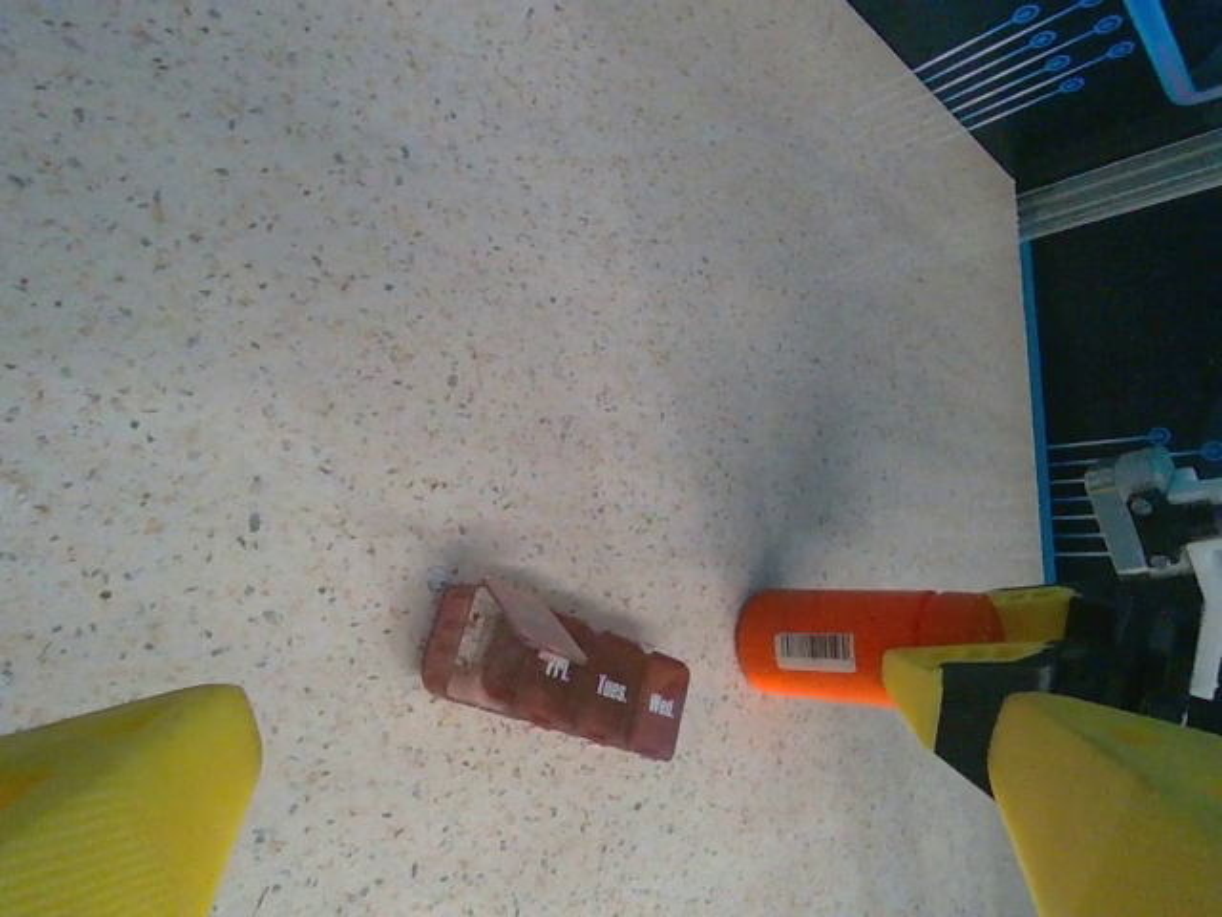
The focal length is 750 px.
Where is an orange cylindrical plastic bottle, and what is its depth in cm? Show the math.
Location: (808, 640)
Edges: (869, 591), (869, 703)
Span in pixels = 703 − 591 = 112 px
Actual span ≈ 5.1 cm
Depth = focal length × actual span ÷ span in pixels = 750 × 5.1 ÷ 112 = 34.2 cm
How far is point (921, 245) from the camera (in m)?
0.580
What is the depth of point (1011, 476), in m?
0.664
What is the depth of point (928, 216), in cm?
59.9
